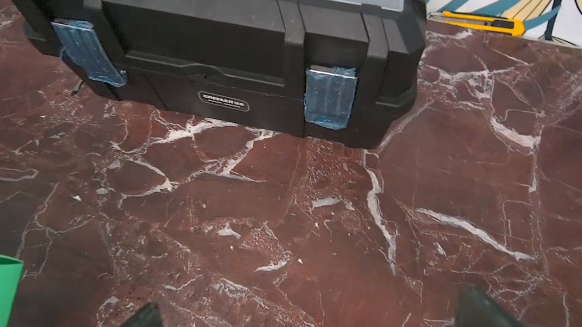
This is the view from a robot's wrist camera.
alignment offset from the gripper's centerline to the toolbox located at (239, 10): Left: 0.065 meters, up: 0.058 meters.
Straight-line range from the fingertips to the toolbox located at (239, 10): 0.232 meters.
